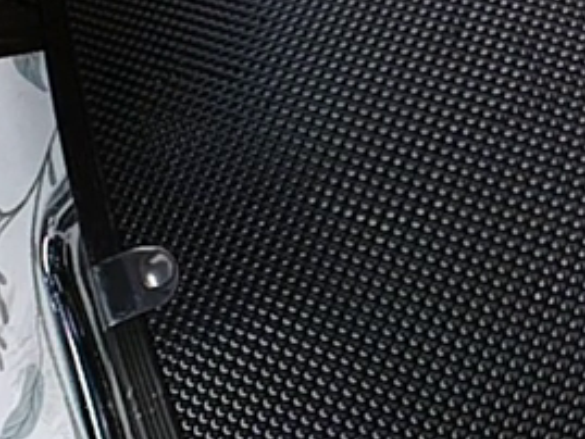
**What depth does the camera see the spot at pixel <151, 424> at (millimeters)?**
approximately 113 mm

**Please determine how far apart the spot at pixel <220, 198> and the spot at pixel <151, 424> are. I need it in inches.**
approximately 1.5 in

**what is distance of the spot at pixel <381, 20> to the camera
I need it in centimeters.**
approximately 12.4 cm

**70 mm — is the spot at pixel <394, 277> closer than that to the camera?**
no

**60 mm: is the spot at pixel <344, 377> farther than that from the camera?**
yes

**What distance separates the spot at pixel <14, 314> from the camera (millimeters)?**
approximately 197 mm

